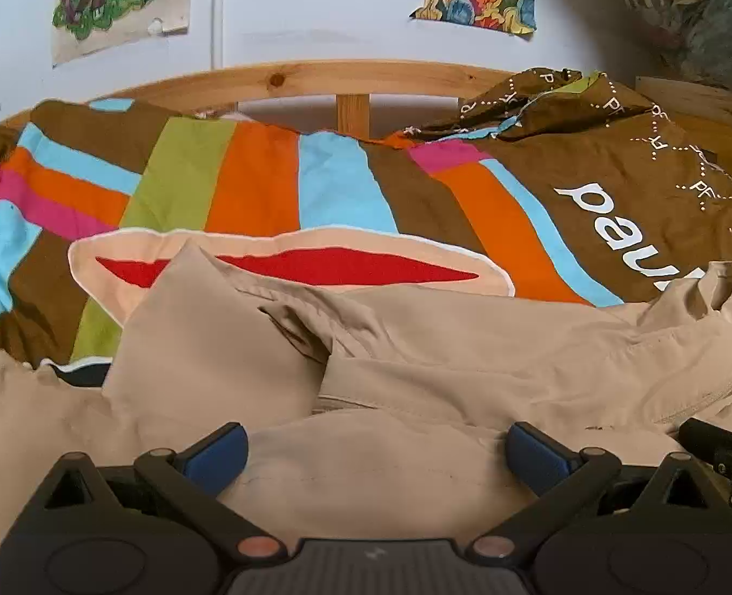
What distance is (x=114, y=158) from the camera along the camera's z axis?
0.325m

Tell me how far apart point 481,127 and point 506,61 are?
180mm

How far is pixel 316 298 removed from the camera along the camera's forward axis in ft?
0.589

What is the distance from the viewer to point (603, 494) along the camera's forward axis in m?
0.072

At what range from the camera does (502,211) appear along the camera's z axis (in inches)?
14.39

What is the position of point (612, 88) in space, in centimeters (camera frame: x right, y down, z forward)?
(34.3, -30.6, 43.0)

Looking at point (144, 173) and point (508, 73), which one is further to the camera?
point (508, 73)

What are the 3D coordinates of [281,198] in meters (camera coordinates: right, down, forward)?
(-0.088, -0.104, 0.401)

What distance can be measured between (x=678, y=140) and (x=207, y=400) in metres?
0.597

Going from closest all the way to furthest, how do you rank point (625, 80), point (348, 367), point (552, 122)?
point (348, 367), point (552, 122), point (625, 80)

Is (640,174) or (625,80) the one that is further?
(625,80)

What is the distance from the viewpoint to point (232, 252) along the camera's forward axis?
315mm

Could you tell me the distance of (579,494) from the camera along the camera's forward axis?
0.069 meters

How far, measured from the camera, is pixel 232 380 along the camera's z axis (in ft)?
0.547

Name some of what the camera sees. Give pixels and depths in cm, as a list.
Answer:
- beige garment [373,370]: 15.2 cm
- striped bedcover [265,175]: 41.8 cm

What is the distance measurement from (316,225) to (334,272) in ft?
0.255

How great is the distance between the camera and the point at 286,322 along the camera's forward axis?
18.1 centimetres

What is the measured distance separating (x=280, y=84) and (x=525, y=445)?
542mm
